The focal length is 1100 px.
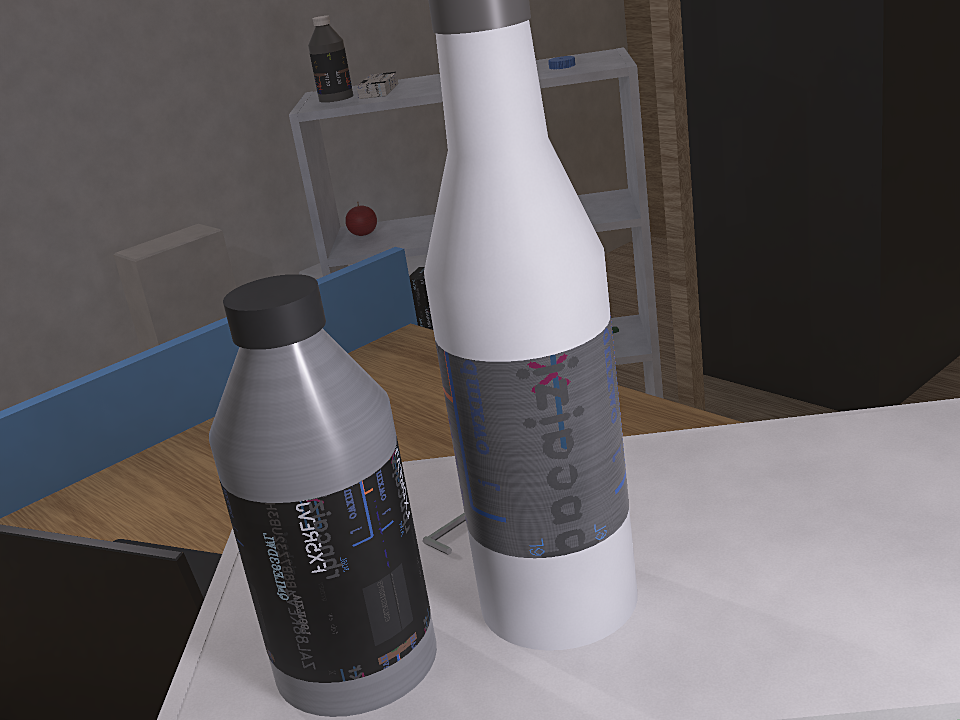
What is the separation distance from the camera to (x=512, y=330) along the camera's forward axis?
0.344m

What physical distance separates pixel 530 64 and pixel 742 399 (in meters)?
2.912

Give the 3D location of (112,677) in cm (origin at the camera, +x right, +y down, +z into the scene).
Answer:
(-26.2, 22.6, 78.6)

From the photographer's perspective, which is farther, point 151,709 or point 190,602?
point 151,709

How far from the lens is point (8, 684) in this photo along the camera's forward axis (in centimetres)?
85.6

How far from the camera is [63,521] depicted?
1190 mm

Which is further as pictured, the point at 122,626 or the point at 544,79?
the point at 544,79

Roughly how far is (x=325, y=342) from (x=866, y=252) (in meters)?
2.622

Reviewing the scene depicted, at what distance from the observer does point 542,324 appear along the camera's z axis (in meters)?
0.343

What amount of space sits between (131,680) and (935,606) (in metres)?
0.580

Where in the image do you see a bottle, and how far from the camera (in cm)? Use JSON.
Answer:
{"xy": [319, 507], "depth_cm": 34.5}

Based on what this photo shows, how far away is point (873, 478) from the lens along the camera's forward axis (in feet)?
1.530

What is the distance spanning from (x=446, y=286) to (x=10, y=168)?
2.660 metres

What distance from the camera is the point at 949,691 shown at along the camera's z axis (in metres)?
0.351

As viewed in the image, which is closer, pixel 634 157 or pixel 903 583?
pixel 903 583

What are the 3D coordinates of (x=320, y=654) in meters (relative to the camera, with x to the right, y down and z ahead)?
(-0.053, 0.098, 0.368)

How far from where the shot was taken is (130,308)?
253.5 centimetres

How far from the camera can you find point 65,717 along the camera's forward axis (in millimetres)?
850
